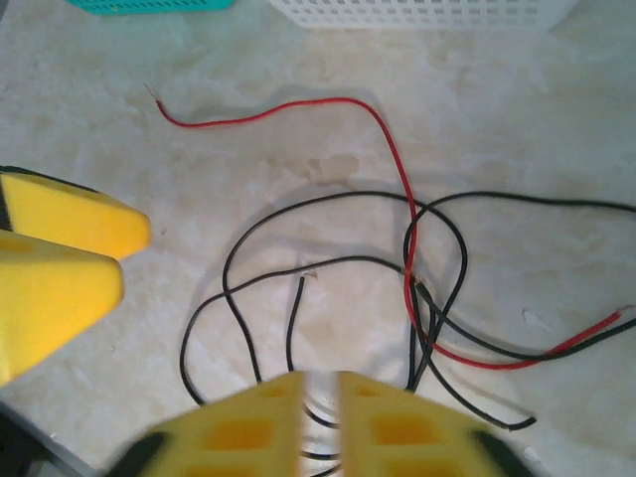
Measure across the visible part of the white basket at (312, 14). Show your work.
True span ≈ 18.5 cm
Opposite edges: (286, 15), (565, 15)
Span in pixels = 565 - 286 = 279 px
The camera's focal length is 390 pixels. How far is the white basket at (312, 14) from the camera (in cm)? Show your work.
Depth = focal length × true span / span in pixels = 390 × 18.5 / 279 = 25.9 cm
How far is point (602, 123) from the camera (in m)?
0.229
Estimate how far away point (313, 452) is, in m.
0.250
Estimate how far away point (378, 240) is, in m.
0.263
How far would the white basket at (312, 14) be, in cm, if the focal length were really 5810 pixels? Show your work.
Depth = focal length × true span / span in pixels = 5810 × 18.5 / 279 = 385.3 cm
